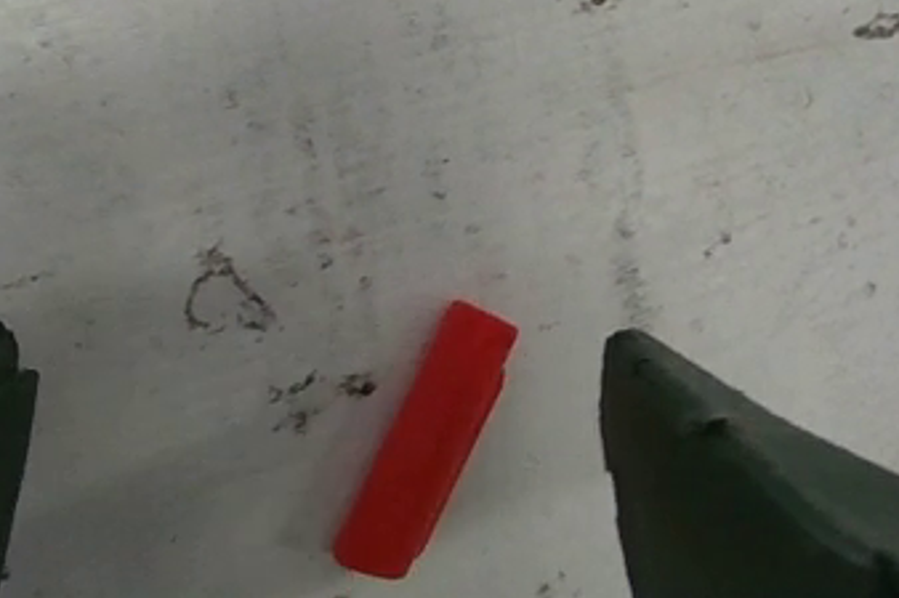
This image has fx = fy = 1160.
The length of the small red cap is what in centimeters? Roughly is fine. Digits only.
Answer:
4
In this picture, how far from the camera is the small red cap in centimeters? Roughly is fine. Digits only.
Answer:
17
